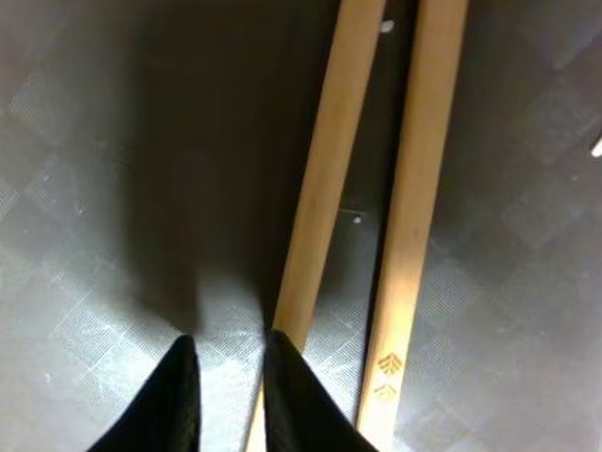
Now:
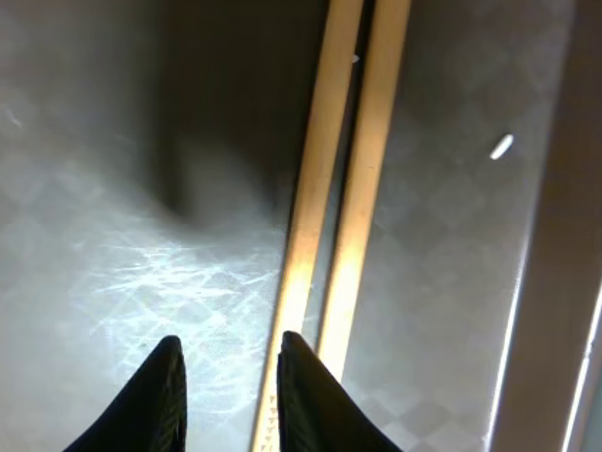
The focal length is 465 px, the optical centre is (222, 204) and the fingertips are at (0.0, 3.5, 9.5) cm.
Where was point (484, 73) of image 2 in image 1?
[582, 42]
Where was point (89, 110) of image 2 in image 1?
[59, 110]
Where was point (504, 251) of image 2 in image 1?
out of view
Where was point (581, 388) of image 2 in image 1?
out of view
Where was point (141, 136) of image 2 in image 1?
[124, 141]
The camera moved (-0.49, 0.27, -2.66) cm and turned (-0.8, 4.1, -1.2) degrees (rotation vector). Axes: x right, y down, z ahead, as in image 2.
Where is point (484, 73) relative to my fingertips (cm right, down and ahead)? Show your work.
In image 1: (582, 42)
Lens distortion: small
Without the rotation = (582, 42) rotated by (0.8, -4.1, 1.2) degrees = (536, 50)
Disparity in x = 536 - 484 = 52 px
Pixels from centre = 536 - 222 = 314 px
Depth = (focal length × move right - pixels from centre × move ahead) / disparity = (465 × (-0.49) - 314 × (-2.66)) / 52 = (-227.85 - (-835.24)) / 52 = 607.39 / 52 = 11.7 cm
Right of the camera = (x - centre x) × depth / focal length = (484 - 222) × 11.7 / 465 = 6.6 cm
Down from the camera = (y - centre y) × depth / focal length = (73 - 204) × 11.7 / 465 = -3.3 cm
Offset = (right, down, depth) - fingertips = (6.6, -3.3, 11.7) - (0.0, 3.5, 9.5) = (6.6, -6.8, 2.2) cm
Would closing now pinch that exact spot? no
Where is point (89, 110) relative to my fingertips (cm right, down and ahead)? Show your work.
In image 1: (59, 110)
Lens distortion: small
Without the rotation = (59, 110) rotated by (0.8, -4.1, 1.2) degrees = (22, 97)
Disparity in x = 22 - 89 = -67 px
Pixels from centre = 22 - 222 = -200 px
Depth = (focal length × move right - pixels from centre × move ahead) / disparity = (465 × (-0.49) - (-200) × (-2.66)) / (-67) = (-227.85 - 532) / (-67) = -759.85 / (-67) = 11.3 cm
Right of the camera = (x - centre x) × depth / focal length = (89 - 222) × 11.3 / 465 = -3.2 cm
Down from the camera = (y - centre y) × depth / focal length = (110 - 204) × 11.3 / 465 = -2.3 cm
Offset = (right, down, depth) - fingertips = (-3.2, -2.3, 11.3) - (0.0, 3.5, 9.5) = (-3.2, -5.8, 1.8) cm
Would closing now pinch that exact spot? no
